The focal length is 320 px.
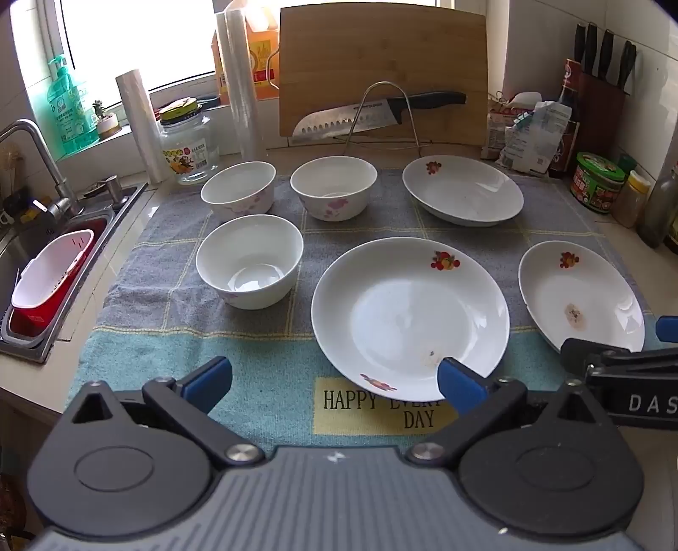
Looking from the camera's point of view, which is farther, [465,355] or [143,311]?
[143,311]

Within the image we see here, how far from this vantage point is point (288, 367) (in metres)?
0.28

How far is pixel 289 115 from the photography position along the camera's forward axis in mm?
476

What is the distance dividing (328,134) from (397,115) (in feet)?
0.39

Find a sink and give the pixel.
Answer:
(20,247)

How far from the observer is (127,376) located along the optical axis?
0.27 meters

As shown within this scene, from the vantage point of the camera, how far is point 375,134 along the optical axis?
1.572 ft

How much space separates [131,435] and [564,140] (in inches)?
26.29

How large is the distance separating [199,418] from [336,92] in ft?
1.70

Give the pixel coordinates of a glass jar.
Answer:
[189,142]

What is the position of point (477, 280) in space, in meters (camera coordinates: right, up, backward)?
(0.143, 0.004, -0.298)

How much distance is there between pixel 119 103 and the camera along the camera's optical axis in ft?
1.89

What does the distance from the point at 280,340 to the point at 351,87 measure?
1.345 feet

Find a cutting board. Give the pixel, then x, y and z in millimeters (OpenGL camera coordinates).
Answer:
(382, 68), at (75, 350, -422)

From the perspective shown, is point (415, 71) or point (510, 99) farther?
point (510, 99)

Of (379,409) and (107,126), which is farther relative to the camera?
(107,126)

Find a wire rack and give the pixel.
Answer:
(412, 119)

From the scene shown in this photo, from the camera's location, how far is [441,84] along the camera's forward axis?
421 millimetres

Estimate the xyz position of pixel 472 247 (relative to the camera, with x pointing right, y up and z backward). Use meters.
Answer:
(0.170, 0.046, -0.364)

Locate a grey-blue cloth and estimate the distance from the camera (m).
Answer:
(263, 356), 0.284 m

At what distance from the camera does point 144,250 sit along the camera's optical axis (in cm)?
40.0

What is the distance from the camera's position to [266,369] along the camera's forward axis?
0.900 ft
